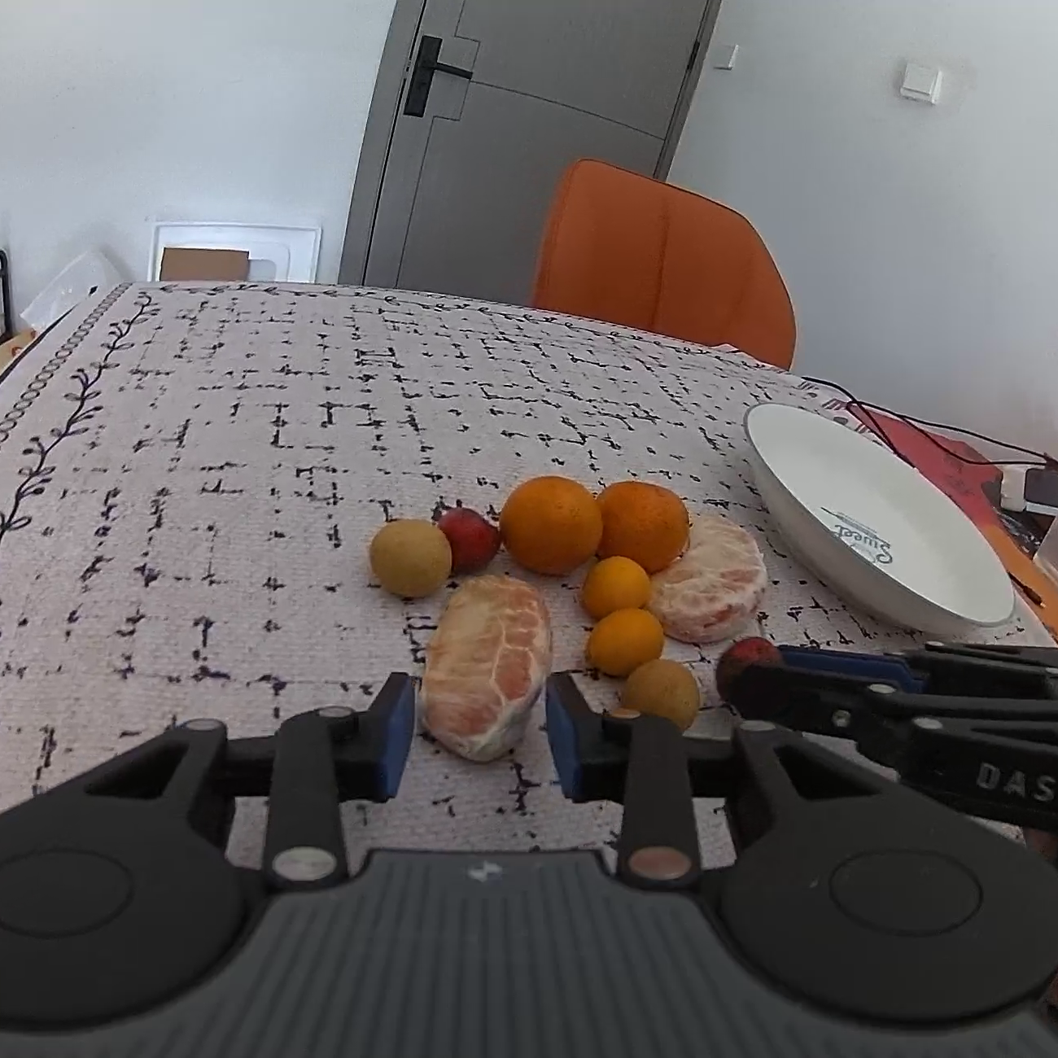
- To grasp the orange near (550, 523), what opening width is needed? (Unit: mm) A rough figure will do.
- My estimate is 37 millimetres.
